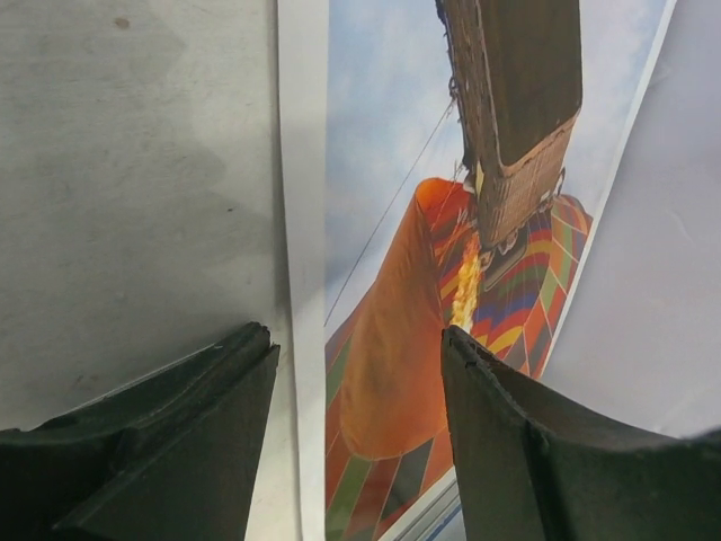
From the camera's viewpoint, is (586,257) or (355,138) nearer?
(355,138)

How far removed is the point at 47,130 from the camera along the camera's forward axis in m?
0.09

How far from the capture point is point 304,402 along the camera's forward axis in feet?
0.60

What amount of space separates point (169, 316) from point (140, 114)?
1.98 inches

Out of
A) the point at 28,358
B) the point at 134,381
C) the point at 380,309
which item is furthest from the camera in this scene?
the point at 380,309

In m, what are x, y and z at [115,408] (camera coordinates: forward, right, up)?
(0.082, -0.041, -0.023)

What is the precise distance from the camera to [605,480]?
4.4 centimetres

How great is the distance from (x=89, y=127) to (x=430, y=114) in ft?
0.35

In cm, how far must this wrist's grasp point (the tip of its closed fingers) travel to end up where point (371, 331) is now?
4.8

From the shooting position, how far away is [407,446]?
0.895 feet

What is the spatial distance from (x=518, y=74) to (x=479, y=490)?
6.37 inches

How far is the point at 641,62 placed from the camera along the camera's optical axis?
0.28 metres

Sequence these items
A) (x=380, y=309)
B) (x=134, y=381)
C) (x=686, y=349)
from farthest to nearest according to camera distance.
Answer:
(x=686, y=349), (x=380, y=309), (x=134, y=381)

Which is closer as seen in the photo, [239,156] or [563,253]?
[239,156]

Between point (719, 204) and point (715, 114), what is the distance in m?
0.06

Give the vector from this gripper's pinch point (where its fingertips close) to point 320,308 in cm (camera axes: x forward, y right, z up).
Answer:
(1.7, -1.1, 0.6)

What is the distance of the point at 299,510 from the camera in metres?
0.22

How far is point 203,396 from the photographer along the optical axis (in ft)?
0.30

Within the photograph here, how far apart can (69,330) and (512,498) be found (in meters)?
0.10

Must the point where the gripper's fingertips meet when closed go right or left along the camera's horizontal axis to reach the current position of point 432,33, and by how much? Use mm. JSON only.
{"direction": "right", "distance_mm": 24}

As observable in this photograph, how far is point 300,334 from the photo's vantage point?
0.17 metres

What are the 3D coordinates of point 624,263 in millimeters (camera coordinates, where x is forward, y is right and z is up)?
(366, 202, 6)

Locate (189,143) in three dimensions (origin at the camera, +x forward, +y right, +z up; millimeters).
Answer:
(110, -38, 28)

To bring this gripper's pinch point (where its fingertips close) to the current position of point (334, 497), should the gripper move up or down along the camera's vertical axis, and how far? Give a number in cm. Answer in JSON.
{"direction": "down", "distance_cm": 9.1}

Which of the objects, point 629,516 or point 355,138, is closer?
point 629,516

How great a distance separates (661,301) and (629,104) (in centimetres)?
15.1

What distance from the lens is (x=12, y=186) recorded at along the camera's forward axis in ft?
0.29
